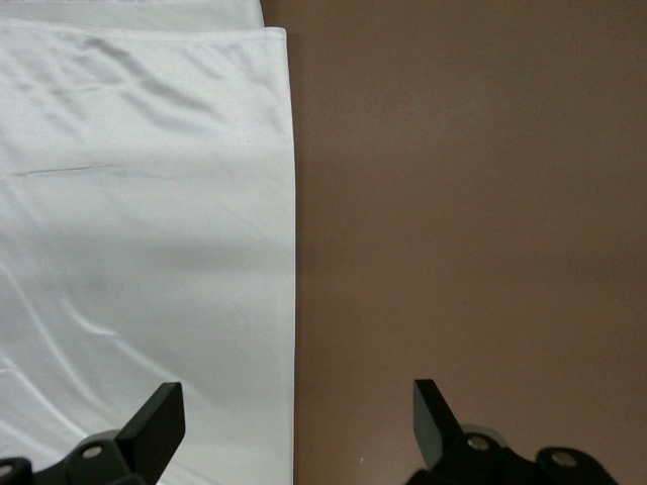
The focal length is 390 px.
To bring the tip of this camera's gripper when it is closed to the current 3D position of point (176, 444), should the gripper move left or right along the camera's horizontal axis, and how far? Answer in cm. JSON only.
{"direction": "left", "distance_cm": 4.3}

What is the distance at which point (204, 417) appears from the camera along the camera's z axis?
505 millimetres

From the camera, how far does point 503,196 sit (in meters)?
0.441

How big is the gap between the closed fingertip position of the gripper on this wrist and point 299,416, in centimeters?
38.5

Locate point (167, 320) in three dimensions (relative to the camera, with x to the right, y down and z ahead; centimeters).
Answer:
(-19.1, 9.2, 46.9)

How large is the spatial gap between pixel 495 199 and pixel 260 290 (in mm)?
290

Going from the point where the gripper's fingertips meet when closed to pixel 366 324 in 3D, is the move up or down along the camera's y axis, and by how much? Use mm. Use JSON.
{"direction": "down", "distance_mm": 39}

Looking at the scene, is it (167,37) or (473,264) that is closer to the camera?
(167,37)

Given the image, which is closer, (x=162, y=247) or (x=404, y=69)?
(x=404, y=69)

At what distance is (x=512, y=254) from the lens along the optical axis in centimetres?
45.8

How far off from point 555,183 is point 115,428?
61.9 cm

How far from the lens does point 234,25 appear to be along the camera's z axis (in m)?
0.386

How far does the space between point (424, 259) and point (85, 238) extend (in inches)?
15.30

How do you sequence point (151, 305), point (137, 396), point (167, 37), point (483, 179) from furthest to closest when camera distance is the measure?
1. point (137, 396)
2. point (151, 305)
3. point (483, 179)
4. point (167, 37)

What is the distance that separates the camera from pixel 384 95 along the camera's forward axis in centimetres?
41.0

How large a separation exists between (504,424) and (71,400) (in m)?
0.566

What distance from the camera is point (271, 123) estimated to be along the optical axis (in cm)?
41.2

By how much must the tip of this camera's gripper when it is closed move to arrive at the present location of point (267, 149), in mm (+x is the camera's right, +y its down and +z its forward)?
(-52, -162, 256)

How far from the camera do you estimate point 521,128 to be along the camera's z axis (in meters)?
0.422

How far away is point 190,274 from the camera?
0.455 meters

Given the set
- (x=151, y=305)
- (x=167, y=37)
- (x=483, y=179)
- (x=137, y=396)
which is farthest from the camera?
(x=137, y=396)

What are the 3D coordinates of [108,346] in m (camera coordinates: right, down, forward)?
(-0.266, 0.125, 0.475)

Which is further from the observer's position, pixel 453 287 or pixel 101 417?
pixel 101 417

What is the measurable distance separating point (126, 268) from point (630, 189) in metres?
0.585

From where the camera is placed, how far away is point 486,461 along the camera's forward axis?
0.097 metres

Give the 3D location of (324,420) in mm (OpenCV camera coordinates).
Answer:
(-2, 233, 513)

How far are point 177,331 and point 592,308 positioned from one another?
0.511 meters
